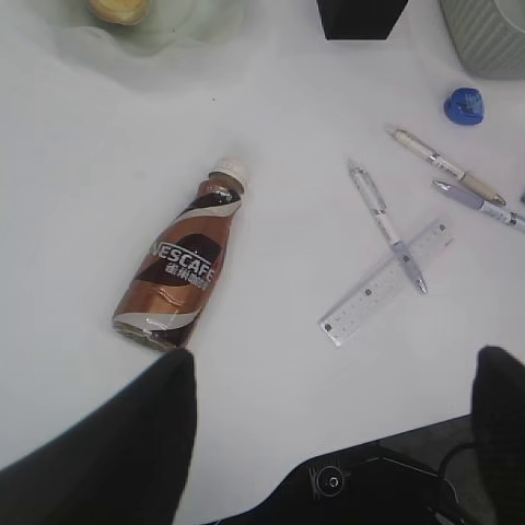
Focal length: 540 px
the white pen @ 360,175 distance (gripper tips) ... 41.4cm
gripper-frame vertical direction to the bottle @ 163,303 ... down
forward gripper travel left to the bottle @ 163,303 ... 24.5cm
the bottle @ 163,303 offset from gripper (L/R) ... left 12.1cm
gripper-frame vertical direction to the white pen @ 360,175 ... down
